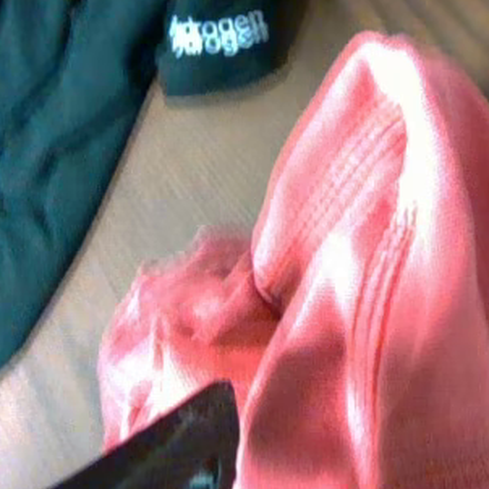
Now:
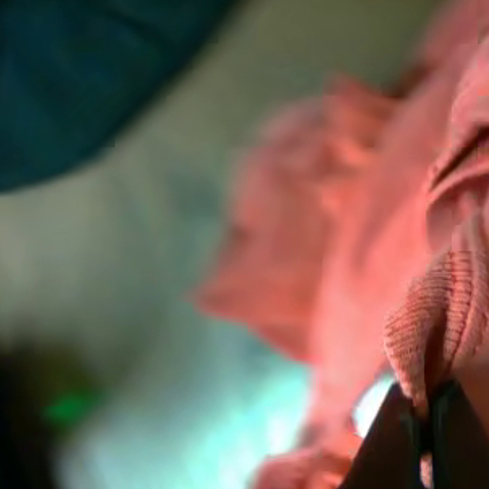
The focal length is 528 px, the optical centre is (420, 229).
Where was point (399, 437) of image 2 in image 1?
on the gripper
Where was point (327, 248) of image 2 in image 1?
hidden
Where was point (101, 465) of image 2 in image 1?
out of view
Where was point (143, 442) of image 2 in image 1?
out of view
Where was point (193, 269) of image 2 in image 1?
hidden
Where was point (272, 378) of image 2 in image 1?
out of view
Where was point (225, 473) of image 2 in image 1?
out of view
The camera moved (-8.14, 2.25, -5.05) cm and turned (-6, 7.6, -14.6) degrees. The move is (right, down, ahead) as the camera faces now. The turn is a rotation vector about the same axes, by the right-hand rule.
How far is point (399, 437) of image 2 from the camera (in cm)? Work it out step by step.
Same point in image 1: it moves with the camera, so can't triangulate
Depth by eye ≈ 7.1 cm
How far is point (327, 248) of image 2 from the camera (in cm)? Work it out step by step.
Same point in image 1: hidden, so can't triangulate
Depth by eye ≈ 26.7 cm
